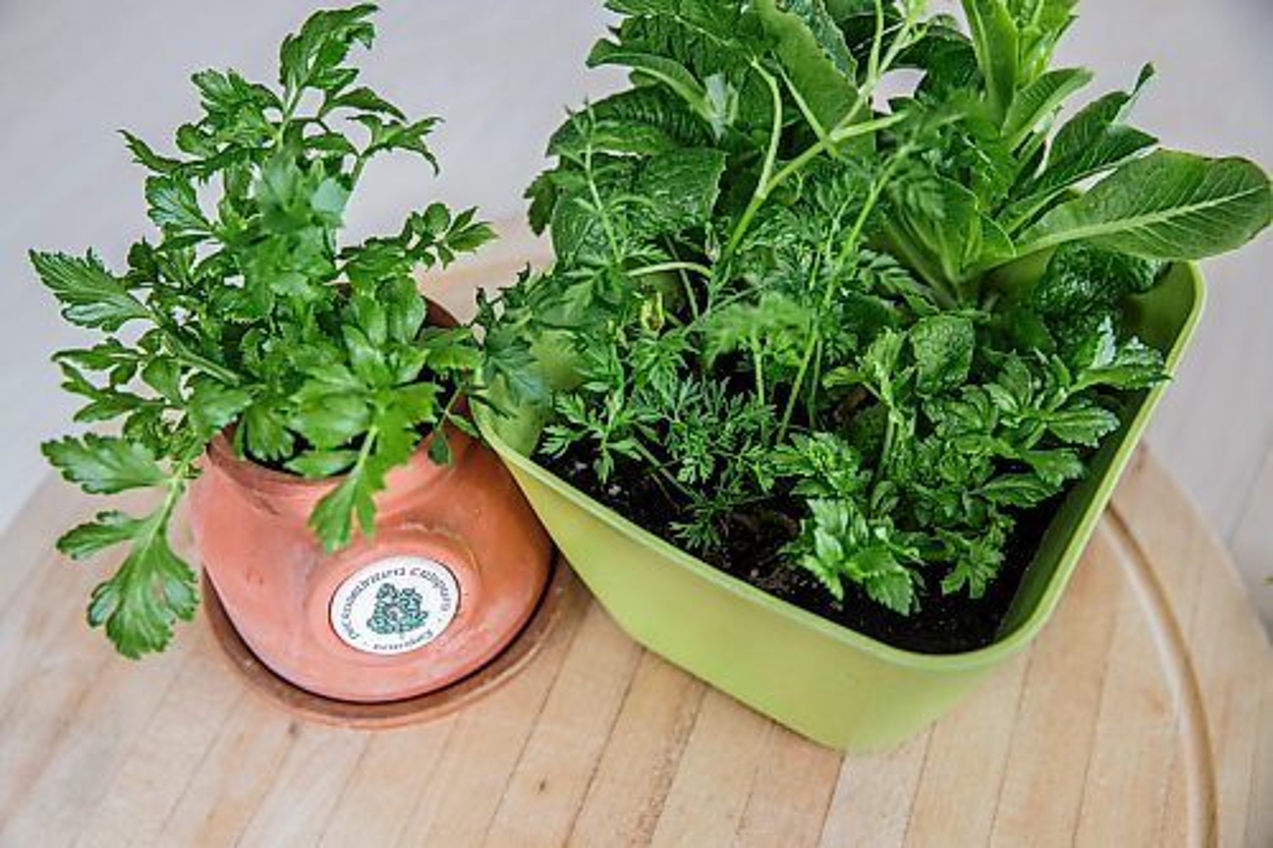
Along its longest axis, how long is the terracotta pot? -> Somewhere around 12.6 cm.
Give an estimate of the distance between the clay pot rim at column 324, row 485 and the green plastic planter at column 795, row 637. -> Roughly 17.1 cm.
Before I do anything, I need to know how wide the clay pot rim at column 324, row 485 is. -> roughly 8.5 cm
